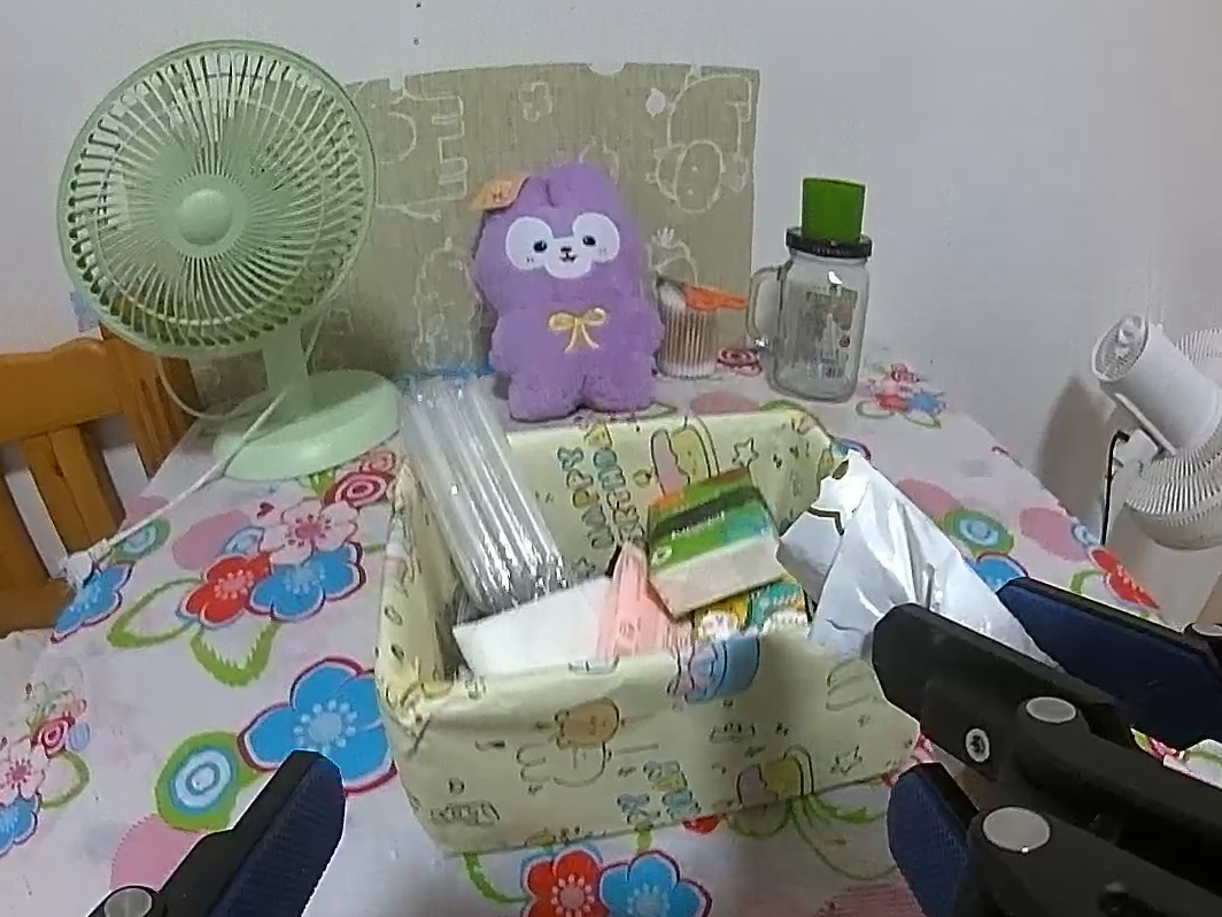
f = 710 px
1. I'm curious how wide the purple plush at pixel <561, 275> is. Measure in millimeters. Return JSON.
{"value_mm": 123}
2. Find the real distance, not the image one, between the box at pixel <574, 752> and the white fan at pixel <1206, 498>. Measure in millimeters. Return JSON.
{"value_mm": 747}
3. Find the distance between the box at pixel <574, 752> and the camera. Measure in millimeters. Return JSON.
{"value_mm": 218}
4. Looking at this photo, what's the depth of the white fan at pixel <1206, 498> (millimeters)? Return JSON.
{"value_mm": 559}
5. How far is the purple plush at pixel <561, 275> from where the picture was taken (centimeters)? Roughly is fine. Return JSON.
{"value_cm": 51}
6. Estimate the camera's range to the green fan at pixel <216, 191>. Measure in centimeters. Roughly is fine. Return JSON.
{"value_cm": 32}
